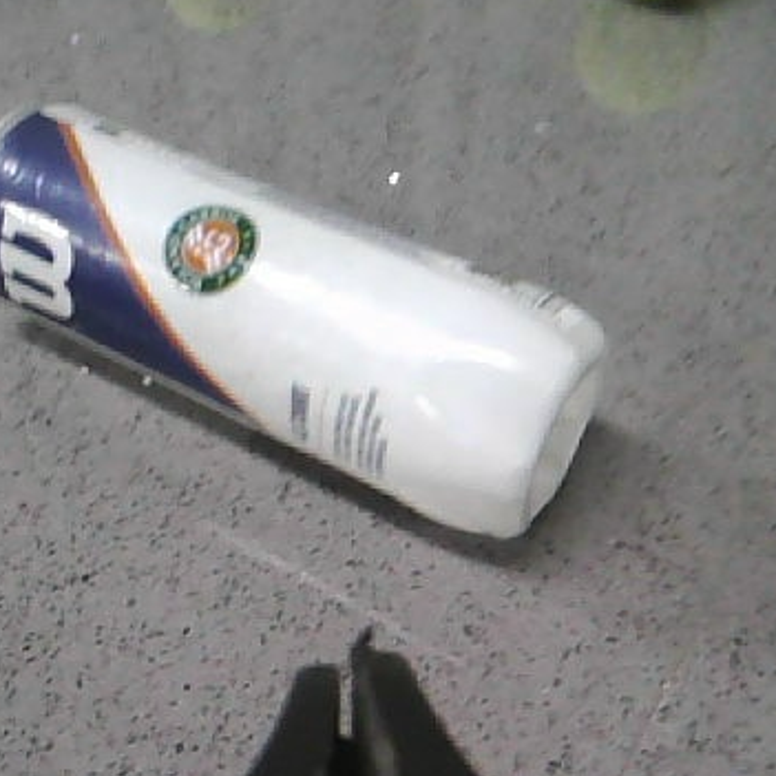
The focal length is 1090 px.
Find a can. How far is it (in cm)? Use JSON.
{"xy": [436, 379], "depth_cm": 30.1}
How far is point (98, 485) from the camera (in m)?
0.360
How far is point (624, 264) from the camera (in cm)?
42.9
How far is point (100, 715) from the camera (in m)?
0.308
